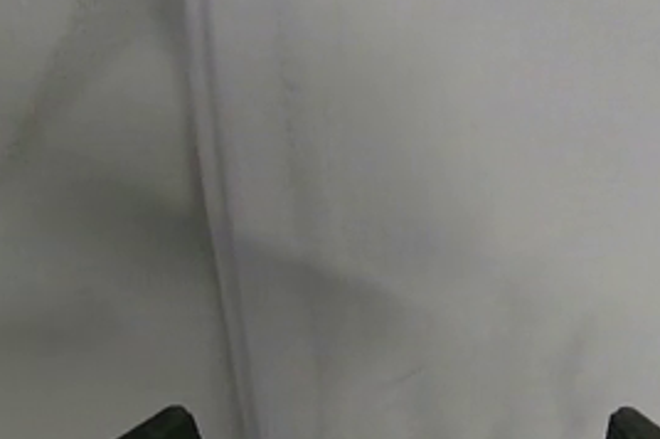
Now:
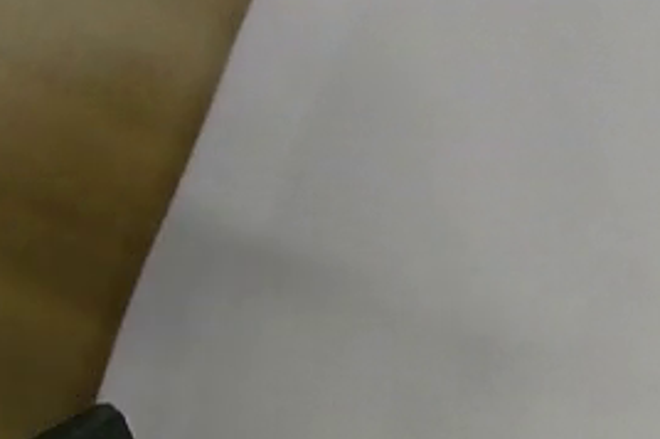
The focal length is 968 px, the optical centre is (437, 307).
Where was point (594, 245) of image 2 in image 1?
out of view
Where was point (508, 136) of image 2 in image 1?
out of view
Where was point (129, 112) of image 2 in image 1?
out of view
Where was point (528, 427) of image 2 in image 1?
out of view
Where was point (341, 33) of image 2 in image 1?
out of view
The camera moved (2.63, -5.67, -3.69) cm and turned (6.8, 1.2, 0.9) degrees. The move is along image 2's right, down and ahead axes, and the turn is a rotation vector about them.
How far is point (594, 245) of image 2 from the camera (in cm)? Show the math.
In image 1: out of view, so can't triangulate
Depth: about 23.0 cm
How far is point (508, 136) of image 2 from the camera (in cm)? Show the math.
In image 1: out of view, so can't triangulate
Depth: about 21.7 cm
